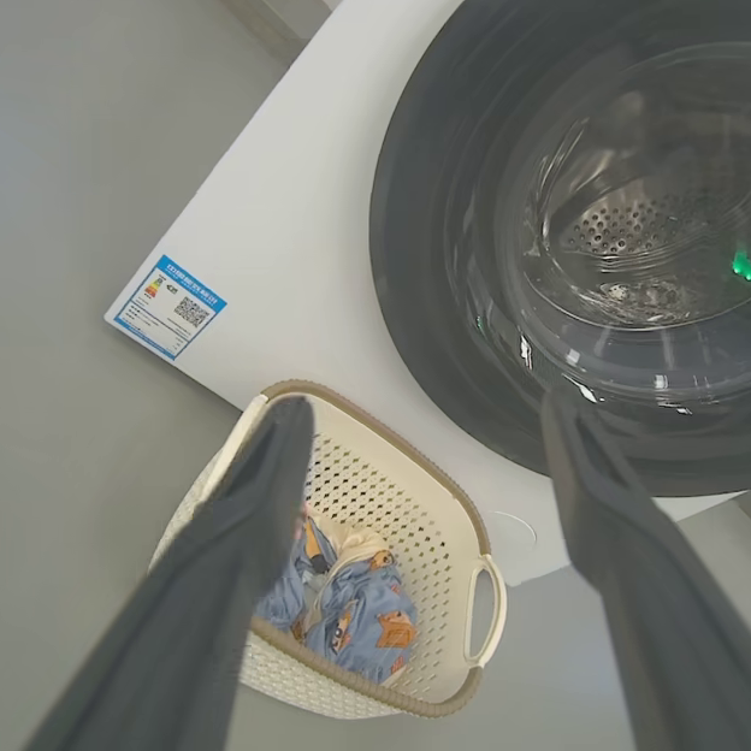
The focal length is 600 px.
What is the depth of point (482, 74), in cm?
37.3
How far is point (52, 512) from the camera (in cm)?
45.6
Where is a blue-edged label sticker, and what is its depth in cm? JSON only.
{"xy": [173, 303], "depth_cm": 53.6}
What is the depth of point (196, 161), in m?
0.801
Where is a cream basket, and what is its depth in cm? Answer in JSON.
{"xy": [377, 488], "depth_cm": 61.4}
